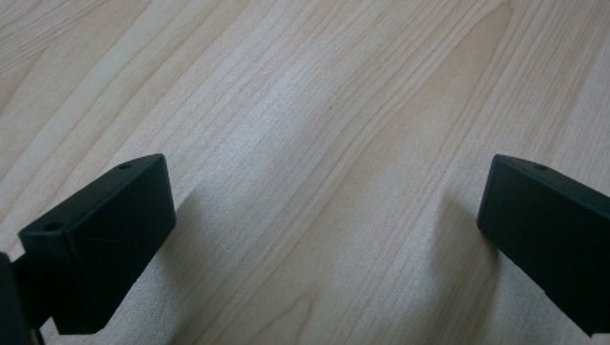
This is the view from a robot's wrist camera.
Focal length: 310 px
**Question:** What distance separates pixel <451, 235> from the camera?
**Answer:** 3.8 inches

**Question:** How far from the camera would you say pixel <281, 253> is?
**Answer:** 3.7 inches

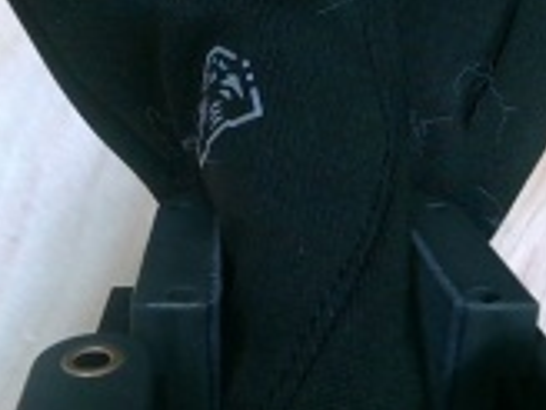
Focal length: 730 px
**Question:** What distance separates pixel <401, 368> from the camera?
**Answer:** 3.7 inches

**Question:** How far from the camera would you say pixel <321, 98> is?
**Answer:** 4.1 inches

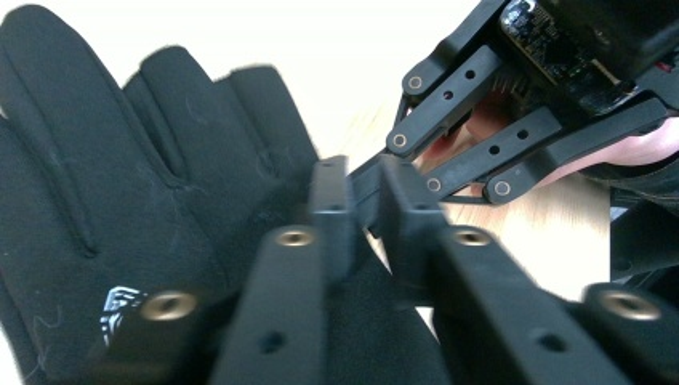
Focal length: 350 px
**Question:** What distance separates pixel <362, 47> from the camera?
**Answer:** 8.7 inches

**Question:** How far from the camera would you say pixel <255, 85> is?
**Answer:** 6.8 inches

